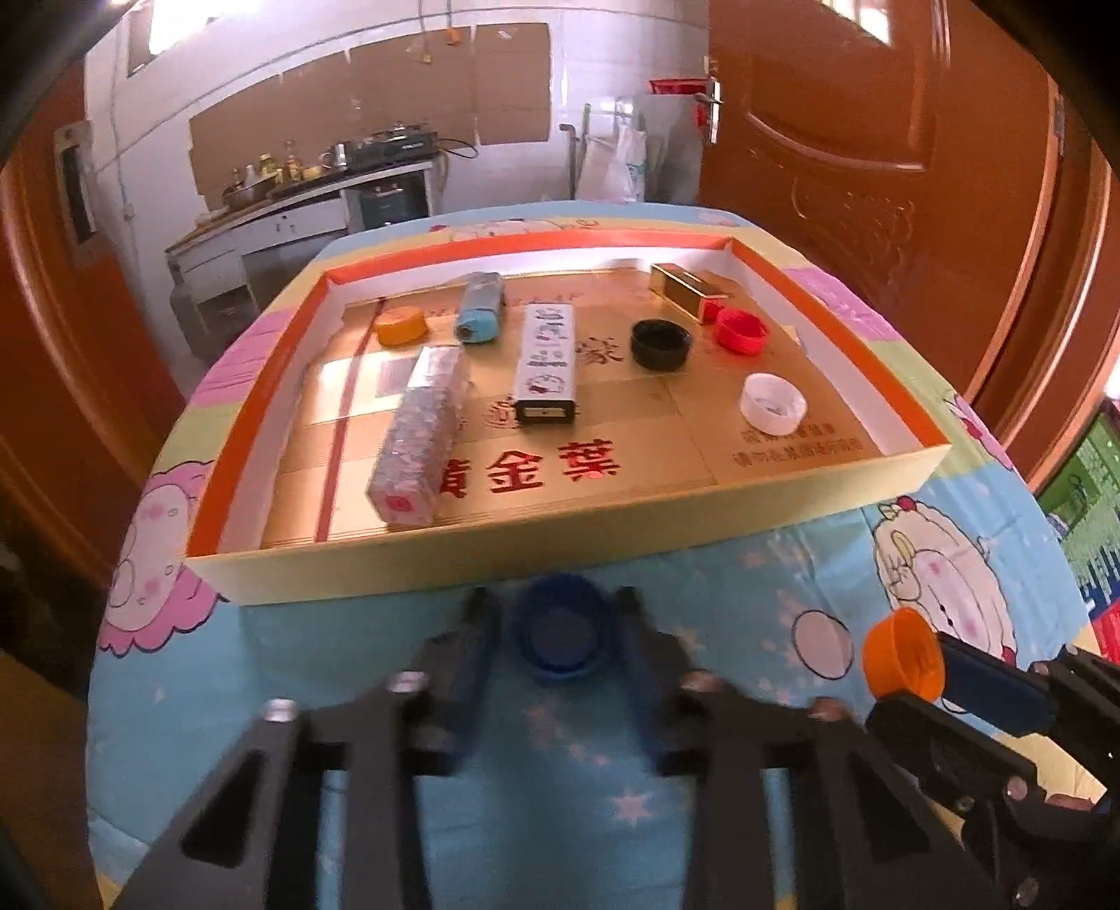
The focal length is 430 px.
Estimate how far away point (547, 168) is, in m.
1.573
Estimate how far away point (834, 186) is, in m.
0.459
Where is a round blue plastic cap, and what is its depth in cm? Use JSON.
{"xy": [560, 635], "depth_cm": 11.5}
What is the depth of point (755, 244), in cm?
36.4
